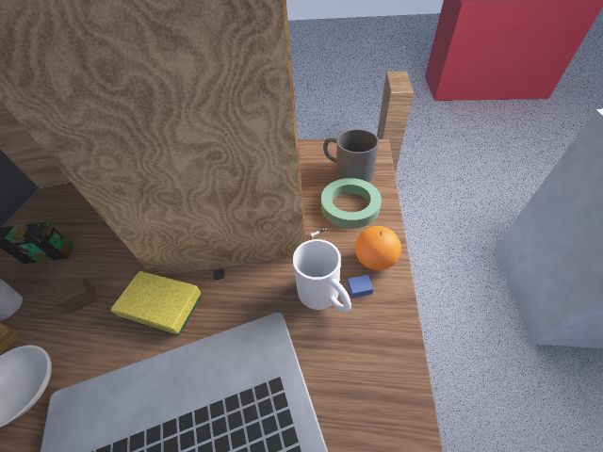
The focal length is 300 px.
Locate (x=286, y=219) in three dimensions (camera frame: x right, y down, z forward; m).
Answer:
(-0.022, -0.009, 0.442)

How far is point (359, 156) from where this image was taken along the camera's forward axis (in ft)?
1.863

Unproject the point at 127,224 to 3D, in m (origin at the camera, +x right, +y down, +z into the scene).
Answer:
(-0.240, -0.002, 0.409)

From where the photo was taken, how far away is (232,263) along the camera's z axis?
1.668 ft

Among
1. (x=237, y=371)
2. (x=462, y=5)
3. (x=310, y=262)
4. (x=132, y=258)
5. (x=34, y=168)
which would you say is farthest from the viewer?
(x=462, y=5)

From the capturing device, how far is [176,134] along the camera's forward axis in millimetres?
317

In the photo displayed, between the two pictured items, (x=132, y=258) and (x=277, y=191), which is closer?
(x=277, y=191)

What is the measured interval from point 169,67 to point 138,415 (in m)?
0.399

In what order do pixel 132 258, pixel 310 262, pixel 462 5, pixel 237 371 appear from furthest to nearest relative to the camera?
pixel 462 5 → pixel 132 258 → pixel 310 262 → pixel 237 371

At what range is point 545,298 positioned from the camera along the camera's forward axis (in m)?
1.139

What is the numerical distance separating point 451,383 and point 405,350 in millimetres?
955

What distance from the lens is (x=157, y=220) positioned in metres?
0.411

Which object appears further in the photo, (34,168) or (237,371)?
(34,168)

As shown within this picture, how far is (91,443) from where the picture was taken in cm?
35.0

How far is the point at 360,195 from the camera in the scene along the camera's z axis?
1.986ft

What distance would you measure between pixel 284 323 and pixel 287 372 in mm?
66

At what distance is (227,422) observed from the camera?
0.354 metres

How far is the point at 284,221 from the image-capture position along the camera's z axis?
444 millimetres

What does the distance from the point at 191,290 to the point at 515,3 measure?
106.44 inches

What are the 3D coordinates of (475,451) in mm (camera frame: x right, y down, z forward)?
(589, 764, 1001)

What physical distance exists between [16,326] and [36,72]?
0.420 meters

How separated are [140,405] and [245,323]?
158 millimetres
